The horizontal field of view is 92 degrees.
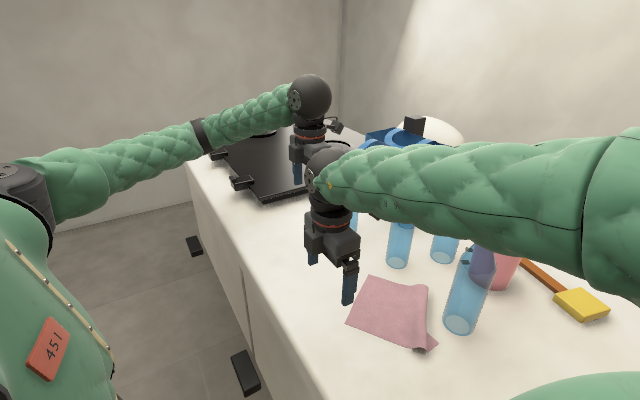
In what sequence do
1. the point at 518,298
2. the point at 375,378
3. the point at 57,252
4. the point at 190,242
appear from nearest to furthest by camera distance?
the point at 375,378
the point at 518,298
the point at 190,242
the point at 57,252

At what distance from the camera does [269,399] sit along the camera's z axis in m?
1.377

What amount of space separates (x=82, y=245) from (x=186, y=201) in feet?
2.736

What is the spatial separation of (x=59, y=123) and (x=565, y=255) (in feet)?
9.256

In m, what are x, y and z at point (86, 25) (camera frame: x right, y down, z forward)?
(-1.506, -1.126, 2.010)

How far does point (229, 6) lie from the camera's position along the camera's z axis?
7.795 feet

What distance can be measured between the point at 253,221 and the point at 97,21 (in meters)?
1.989

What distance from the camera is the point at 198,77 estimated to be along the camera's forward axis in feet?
8.117

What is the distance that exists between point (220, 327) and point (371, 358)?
51.35 inches

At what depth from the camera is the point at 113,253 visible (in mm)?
2229

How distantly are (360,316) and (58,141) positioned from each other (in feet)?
8.270

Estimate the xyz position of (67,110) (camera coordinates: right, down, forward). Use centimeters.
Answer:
(-173.6, -61.6, 214.3)

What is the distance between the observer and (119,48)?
2145mm

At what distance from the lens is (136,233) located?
2442mm

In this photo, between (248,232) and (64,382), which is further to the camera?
(248,232)

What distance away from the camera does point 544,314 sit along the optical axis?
28.84 inches

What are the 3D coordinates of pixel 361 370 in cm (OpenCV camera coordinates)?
(8.1, 33.3, 60.8)

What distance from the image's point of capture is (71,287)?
1940mm

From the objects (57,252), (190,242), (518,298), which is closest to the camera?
(518,298)

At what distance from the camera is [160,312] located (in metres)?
1.782

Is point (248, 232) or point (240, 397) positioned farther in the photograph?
point (240, 397)

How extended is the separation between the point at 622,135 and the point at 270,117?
0.596 m
